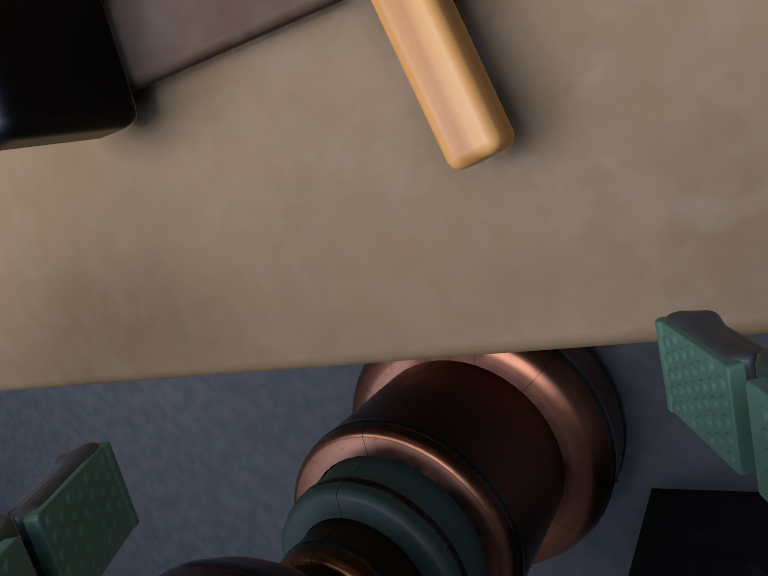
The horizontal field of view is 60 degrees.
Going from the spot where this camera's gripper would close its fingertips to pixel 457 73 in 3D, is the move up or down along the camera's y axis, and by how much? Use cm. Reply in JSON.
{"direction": "up", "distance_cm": 15.1}

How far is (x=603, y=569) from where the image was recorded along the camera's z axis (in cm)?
137.5

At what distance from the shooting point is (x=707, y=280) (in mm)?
383

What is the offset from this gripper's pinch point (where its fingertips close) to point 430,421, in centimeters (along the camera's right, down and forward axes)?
(6.8, 16.2, 80.7)

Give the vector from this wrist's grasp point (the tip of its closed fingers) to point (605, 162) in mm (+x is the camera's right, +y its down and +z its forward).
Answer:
(131, -109, 225)

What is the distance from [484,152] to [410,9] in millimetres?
88

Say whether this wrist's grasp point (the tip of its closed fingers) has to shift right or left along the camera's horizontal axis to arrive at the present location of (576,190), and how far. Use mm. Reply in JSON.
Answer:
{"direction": "right", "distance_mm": 117}

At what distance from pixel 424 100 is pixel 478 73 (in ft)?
0.109

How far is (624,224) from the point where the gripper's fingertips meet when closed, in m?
0.280

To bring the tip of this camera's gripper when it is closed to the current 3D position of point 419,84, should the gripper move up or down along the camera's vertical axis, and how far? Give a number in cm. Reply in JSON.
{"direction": "up", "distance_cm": 14.9}

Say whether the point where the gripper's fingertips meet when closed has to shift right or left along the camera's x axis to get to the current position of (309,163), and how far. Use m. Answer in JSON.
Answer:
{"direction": "left", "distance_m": 0.056}

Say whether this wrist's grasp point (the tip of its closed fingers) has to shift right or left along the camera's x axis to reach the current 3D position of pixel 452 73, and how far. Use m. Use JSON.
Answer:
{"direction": "right", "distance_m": 0.037}

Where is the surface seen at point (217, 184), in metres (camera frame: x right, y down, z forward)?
(-0.137, -0.085, 0.543)

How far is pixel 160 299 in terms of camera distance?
61.8 centimetres

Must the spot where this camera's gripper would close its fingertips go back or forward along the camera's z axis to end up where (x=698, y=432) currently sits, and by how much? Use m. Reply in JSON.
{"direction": "back", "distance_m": 0.018}

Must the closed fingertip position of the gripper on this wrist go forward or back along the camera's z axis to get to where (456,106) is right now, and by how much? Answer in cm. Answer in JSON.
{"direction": "forward", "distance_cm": 19.9}

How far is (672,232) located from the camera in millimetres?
385

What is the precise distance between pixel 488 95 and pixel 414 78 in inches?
1.68

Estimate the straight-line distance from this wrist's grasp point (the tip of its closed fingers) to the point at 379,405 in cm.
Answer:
88.9

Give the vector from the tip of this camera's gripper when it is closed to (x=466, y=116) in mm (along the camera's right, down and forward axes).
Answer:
(45, -129, 198)
